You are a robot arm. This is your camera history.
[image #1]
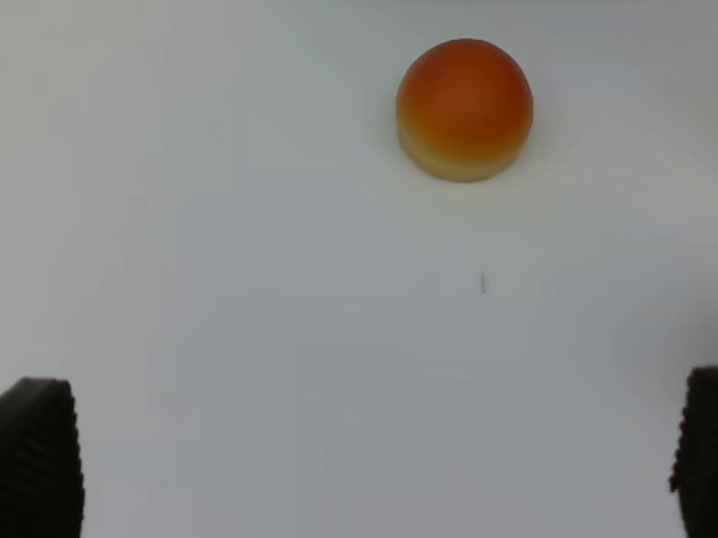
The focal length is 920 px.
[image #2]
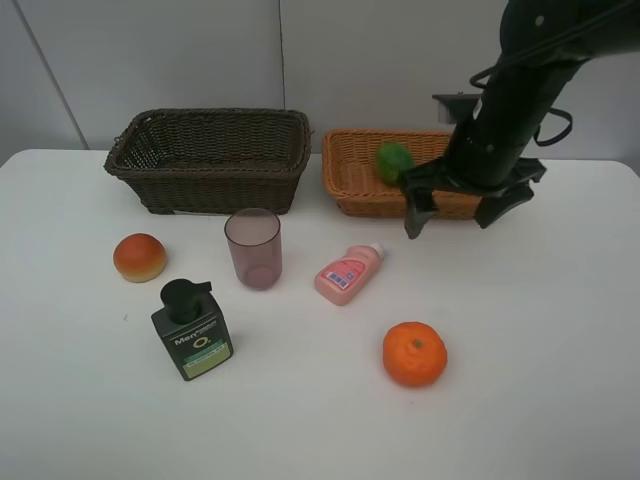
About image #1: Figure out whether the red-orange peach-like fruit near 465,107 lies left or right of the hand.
right
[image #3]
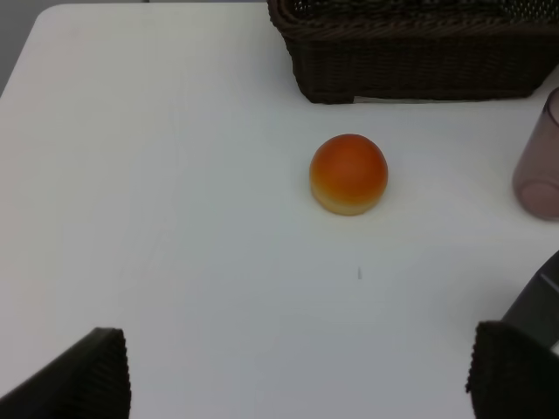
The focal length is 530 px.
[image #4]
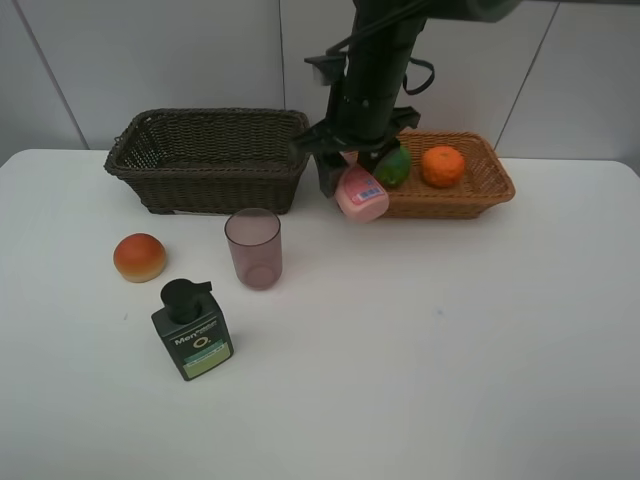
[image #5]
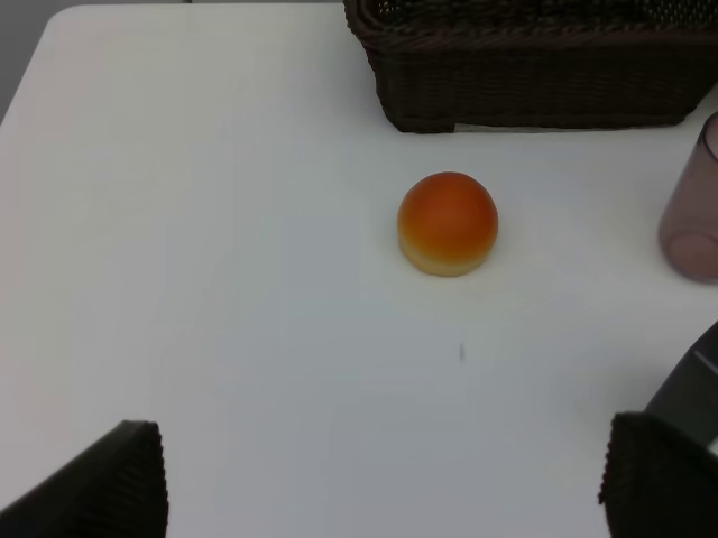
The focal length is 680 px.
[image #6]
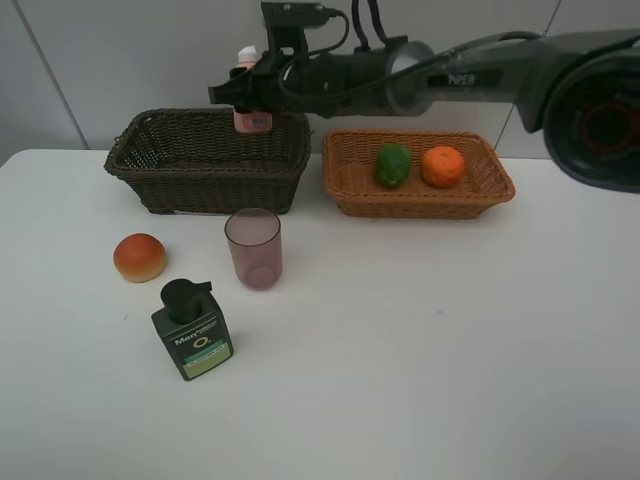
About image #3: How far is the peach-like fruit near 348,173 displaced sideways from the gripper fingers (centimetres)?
5.0 right
